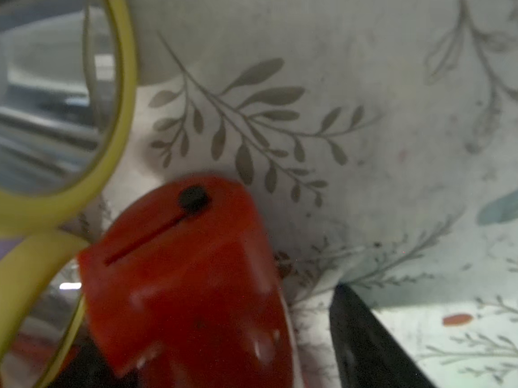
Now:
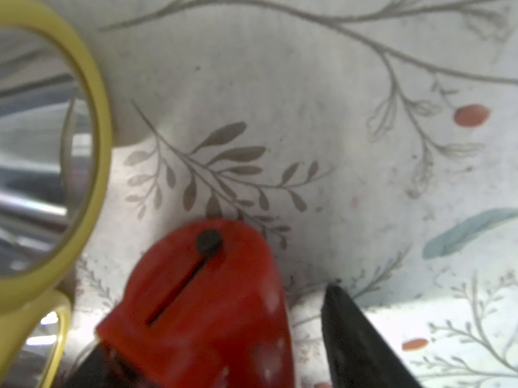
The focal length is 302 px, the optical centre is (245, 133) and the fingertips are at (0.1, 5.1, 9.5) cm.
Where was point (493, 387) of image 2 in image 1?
out of view
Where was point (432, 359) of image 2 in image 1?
[475, 337]
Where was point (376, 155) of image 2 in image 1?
[433, 100]
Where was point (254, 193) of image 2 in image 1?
[289, 142]
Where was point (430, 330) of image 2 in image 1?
[477, 305]
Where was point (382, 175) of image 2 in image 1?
[438, 124]
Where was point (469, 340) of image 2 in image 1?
out of view
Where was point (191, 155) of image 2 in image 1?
[221, 96]
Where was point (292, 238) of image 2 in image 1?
[328, 195]
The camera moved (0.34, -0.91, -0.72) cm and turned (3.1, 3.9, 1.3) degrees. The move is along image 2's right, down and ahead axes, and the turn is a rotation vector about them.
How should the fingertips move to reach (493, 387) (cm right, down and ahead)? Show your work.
Same point in image 1: out of view, so can't triangulate
Estimated depth ≈ 11.2 cm
Right of the camera ≈ 9.3 cm
Down from the camera ≈ 8.8 cm
Offset = (right, down, depth) - fingertips = (9.3, 8.8, 11.2) - (0.1, 5.1, 9.5) = (9.2, 3.7, 1.7) cm
Would the fingertips close on that exact spot? no
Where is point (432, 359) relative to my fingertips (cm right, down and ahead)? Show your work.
Same point in image 1: (475, 337)
Lens distortion: small
With the camera's turn undone = (475, 337) rotated by (-3.1, -3.9, -1.3) degrees = (456, 346)
Parallax in x = 456 - 432 = 24 px
Pixels from centre = 456 - 245 = 211 px
Depth = (focal length · move right - pixels from centre · move ahead) / parallax = (302 · 0.34 - 211 · (-0.72)) / 24 = (102.68 - (-151.92)) / 24 = 254.6 / 24 = 10.6 cm
Right of the camera ≈ 6.6 cm
Down from the camera ≈ 7.4 cm
Offset = (right, down, depth) - fingertips = (6.6, 7.4, 10.6) - (0.1, 5.1, 9.5) = (6.5, 2.3, 1.1) cm
Would the fingertips close on that exact spot? no
